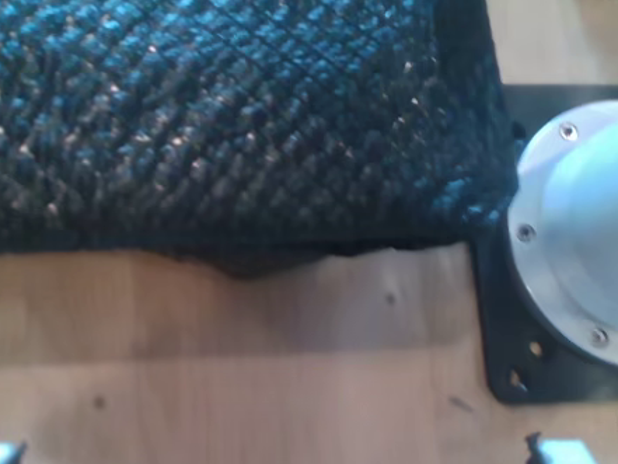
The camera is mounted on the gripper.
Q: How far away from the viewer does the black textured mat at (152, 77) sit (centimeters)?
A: Approximately 27.6 cm.
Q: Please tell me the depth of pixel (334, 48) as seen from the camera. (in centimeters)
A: The camera is 29.2 cm from pixel (334, 48).
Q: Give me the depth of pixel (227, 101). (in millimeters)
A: About 279 mm from the camera.
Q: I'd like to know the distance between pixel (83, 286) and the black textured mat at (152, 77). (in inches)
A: It comes to 4.6 in.
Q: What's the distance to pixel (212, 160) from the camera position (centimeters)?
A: It's 27.5 cm away.
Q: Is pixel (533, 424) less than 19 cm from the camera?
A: no
